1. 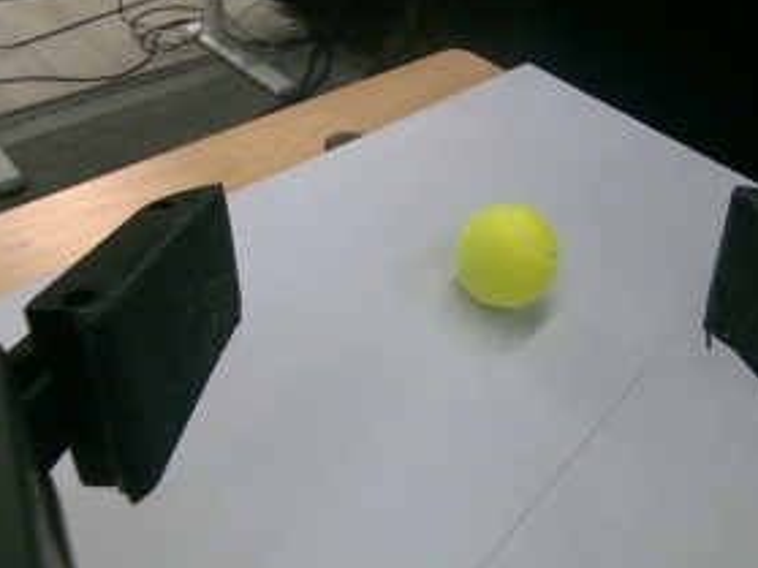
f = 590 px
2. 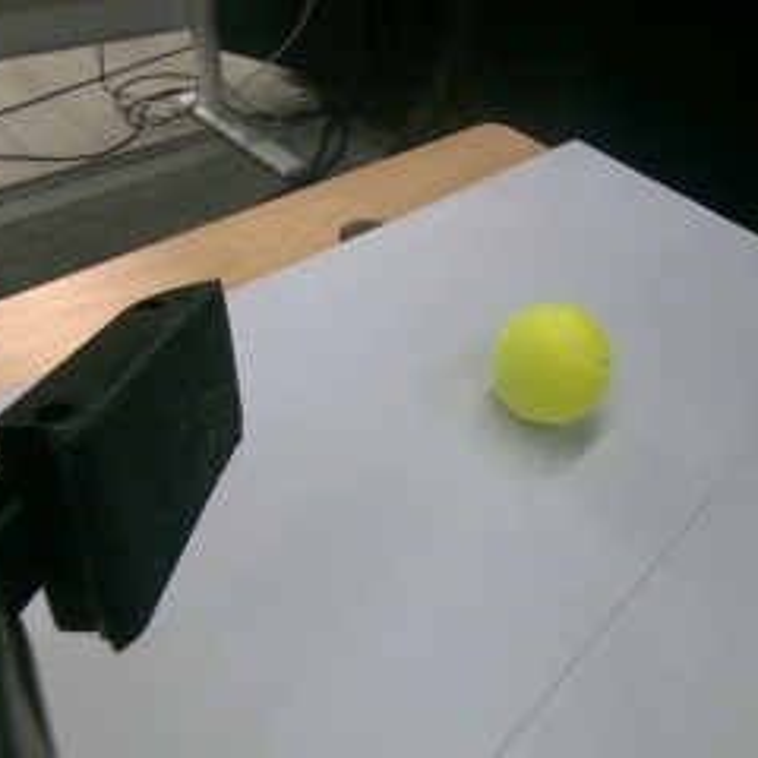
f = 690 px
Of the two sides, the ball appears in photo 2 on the right.
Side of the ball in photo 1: right.
